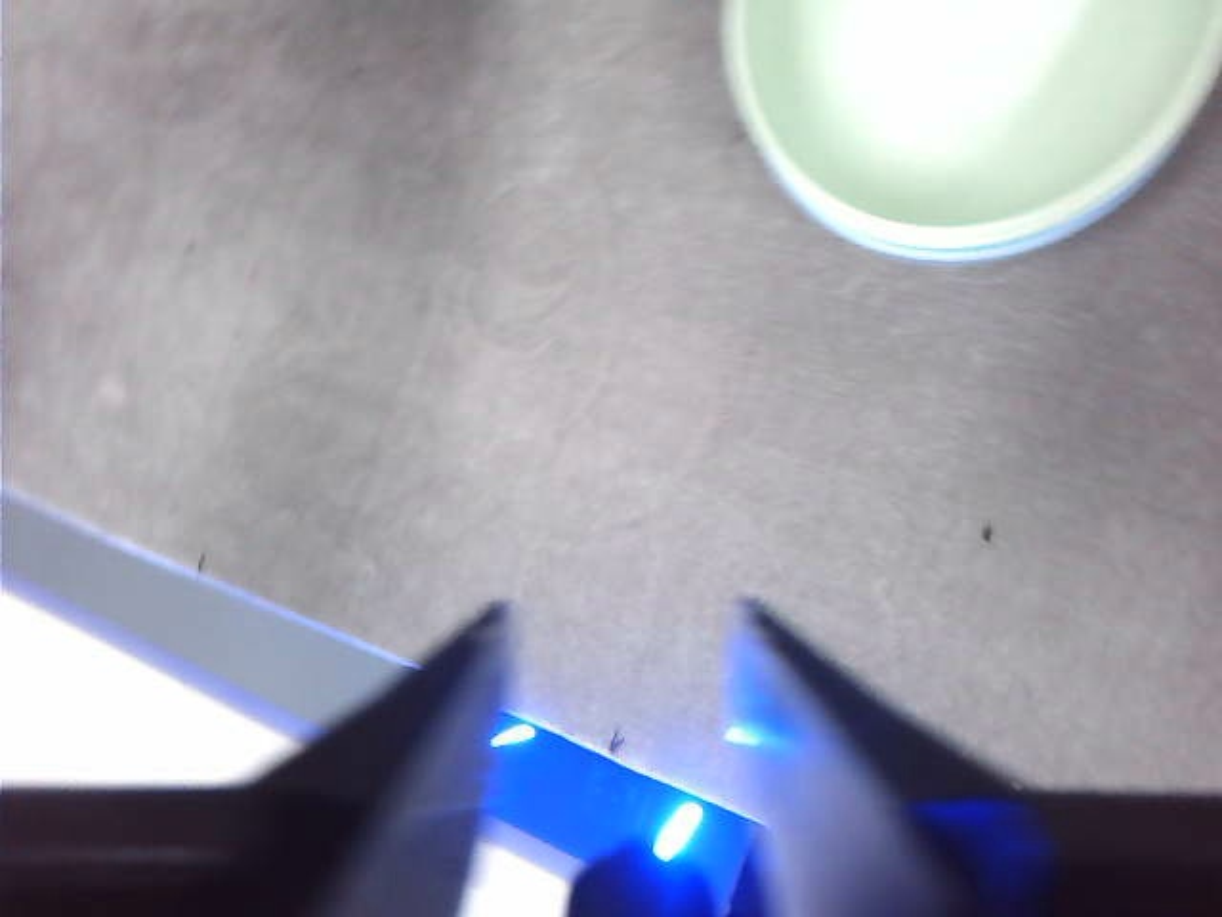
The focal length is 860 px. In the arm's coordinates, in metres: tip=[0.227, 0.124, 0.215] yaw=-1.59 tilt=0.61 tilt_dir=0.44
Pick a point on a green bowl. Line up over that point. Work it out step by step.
Green bowl: at (940, 128)
Spot straight below the gripper: (781, 612)
Offset right in the picture ≈ 0.064 m
Offset up in the picture ≈ 0.181 m
Picture right, in the arm's axes = (cos(yaw), sin(yaw)) = (cos(-1.59), sin(-1.59)) = (-0.019, -1.000)
Picture up, in the arm's axes = (-sin(yaw), cos(yaw)) = (1.000, -0.019)
Move = offset right · picture right + offset up · picture up = 0.064 · (-0.019, -1.000) + 0.181 · (1.000, -0.019) = (0.180, -0.067) m
Goal = tip + move = (0.227, 0.124) + (0.180, -0.067) = (0.407, 0.057) m
Length of the move = √(0.180² + (-0.067)²) = 0.192 m
Lined up already (within 0.02 m)? 0.192 ≥ 0.02, so no
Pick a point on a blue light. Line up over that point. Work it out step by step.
Blue light: at (520, 734)
Spot straight below the gripper: (781, 612)
Offset right in the picture ≈ -0.110 m
Offset up in the picture ≈ -0.052 m
Picture right, in the arm's axes = (cos(yaw), sin(yaw)) = (cos(-1.59), sin(-1.59)) = (-0.019, -1.000)
Picture up, in the arm's axes = (-sin(yaw), cos(yaw)) = (1.000, -0.019)
Move = offset right · picture right + offset up · picture up = -0.110 · (-0.019, -1.000) + (-0.052) · (1.000, -0.019) = (-0.050, 0.111) m
Goal = tip + move = (0.227, 0.124) + (-0.050, 0.111) = (0.177, 0.235) m
Length of the move = √((-0.050)² + 0.111²) = 0.122 m
Lined up already (within 0.02 m)? 0.122 ≥ 0.02, so no
